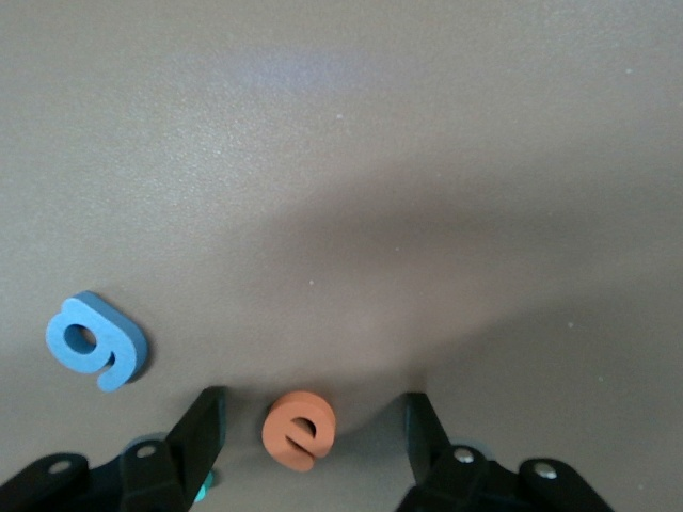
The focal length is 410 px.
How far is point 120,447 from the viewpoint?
15.5 cm

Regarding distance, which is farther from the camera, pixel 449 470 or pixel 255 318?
pixel 255 318

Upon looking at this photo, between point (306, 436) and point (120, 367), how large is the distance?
0.226 ft

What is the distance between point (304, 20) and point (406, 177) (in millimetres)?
59

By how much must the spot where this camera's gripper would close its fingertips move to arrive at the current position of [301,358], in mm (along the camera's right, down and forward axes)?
(-4, -24, -16)

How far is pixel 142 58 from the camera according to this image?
5.25 inches

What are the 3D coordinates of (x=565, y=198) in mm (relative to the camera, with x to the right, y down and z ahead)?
(73, -20, 136)

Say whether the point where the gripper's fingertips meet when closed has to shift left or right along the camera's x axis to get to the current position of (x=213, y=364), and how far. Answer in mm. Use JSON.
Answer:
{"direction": "left", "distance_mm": 36}

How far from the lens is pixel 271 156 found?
13.7 centimetres

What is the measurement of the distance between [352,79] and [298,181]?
37 mm

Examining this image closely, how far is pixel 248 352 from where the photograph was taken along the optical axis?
0.15 meters

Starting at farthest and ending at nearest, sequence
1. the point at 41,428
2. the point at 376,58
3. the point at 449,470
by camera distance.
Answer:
1. the point at 41,428
2. the point at 376,58
3. the point at 449,470

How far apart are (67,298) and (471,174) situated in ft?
0.48

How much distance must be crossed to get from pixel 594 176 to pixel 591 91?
1.07 inches

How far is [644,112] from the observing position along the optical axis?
0.431 feet

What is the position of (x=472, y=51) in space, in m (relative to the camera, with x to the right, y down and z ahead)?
(0.041, -0.065, 0.130)

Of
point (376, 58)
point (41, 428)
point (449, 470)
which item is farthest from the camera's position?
point (41, 428)

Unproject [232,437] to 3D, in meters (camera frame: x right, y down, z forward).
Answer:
(-0.042, 0.067, 0.153)

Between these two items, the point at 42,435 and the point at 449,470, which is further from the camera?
the point at 42,435

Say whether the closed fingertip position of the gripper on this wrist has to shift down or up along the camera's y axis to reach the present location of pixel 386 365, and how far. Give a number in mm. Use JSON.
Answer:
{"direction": "up", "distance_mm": 21}

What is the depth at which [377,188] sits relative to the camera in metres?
0.14

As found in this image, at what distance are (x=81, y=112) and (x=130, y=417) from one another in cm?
11.0

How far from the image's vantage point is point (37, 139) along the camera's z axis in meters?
0.14

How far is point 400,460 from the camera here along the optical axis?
0.502 feet

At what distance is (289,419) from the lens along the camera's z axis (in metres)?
0.14

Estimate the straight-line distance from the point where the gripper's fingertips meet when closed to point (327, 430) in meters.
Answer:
0.02
